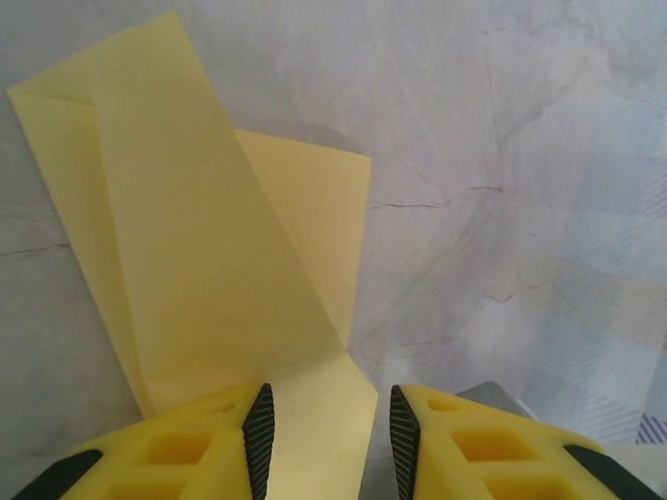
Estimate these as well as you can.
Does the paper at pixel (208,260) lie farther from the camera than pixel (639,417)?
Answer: No
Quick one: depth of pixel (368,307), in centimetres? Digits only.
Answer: 12.5
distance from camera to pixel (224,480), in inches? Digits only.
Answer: 2.2
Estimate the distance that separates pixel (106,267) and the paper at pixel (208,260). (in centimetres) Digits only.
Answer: 1.9
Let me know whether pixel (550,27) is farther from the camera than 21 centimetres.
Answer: No
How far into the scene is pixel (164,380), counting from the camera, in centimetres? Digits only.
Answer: 8.4
